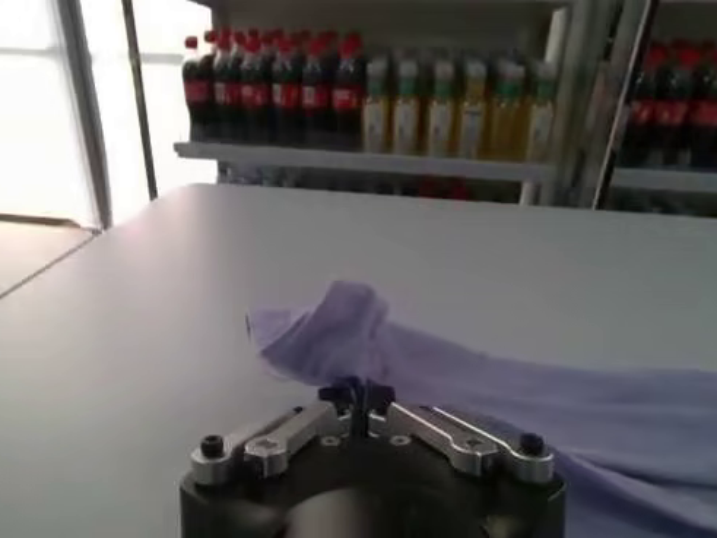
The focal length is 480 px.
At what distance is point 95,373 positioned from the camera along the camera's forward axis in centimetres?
29.7

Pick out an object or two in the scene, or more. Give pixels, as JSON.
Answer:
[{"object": "shirt", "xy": [472, 366]}]

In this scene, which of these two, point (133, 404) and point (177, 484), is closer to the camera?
point (177, 484)

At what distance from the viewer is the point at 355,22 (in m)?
1.310

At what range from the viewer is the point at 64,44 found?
65.54 inches

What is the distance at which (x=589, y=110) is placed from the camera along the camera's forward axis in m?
0.965

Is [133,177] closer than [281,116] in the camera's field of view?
No

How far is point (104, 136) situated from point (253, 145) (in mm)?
1044

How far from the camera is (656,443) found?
10.65 inches

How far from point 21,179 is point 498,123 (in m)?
1.915

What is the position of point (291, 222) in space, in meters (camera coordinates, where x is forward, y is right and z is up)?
(0.539, -0.076, 0.051)

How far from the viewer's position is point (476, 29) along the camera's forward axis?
1297 millimetres

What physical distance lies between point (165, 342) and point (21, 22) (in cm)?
195.4

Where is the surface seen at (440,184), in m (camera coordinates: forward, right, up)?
(1.277, 0.211, 0.218)

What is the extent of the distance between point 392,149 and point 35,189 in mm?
1647

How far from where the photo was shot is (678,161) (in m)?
1.086

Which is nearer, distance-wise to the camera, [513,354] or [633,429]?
[633,429]

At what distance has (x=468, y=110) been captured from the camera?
3.511 feet
